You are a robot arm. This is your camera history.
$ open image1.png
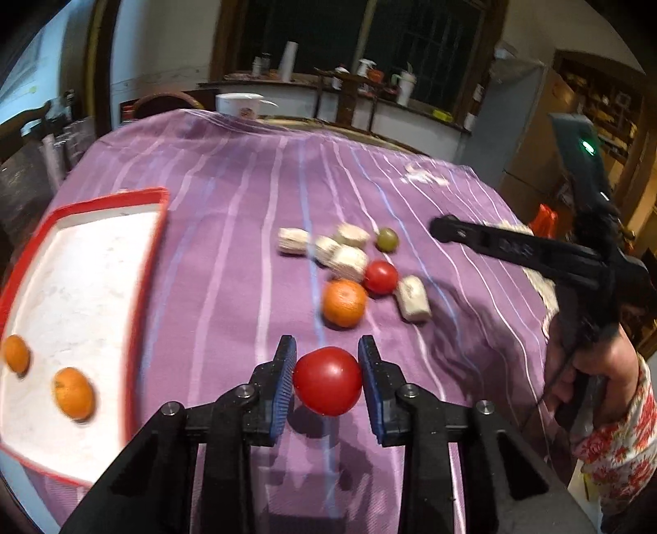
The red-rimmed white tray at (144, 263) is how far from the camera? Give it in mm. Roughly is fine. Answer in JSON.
{"estimate_mm": 160}
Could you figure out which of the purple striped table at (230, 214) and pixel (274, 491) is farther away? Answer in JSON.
{"estimate": "purple striped table at (230, 214)"}
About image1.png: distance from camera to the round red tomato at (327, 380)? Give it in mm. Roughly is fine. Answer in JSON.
{"estimate_mm": 98}
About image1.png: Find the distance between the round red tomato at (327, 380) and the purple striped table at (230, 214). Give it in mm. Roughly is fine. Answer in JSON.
{"estimate_mm": 230}
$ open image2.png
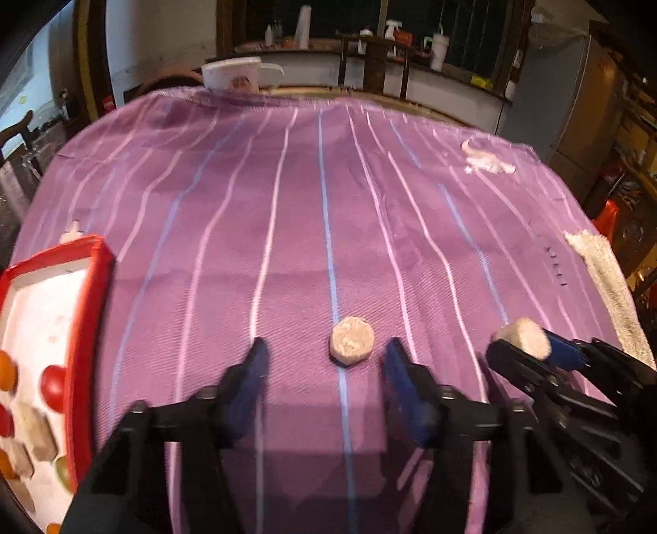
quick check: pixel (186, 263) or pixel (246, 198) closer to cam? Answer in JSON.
{"estimate": "pixel (186, 263)"}
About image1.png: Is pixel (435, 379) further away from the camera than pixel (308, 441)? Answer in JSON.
{"estimate": true}
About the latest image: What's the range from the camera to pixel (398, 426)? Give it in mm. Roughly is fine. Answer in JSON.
{"estimate_mm": 107}
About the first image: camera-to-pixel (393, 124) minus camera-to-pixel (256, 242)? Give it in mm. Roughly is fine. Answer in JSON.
{"estimate_mm": 1204}
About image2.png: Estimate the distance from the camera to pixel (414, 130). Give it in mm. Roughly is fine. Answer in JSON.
{"estimate_mm": 350}
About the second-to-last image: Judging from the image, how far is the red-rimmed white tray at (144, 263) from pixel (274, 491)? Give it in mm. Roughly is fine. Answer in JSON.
{"estimate_mm": 183}
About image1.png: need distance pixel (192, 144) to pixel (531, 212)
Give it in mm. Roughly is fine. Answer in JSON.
{"estimate_mm": 1849}
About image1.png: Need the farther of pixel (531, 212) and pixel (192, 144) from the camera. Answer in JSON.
{"estimate": "pixel (531, 212)"}
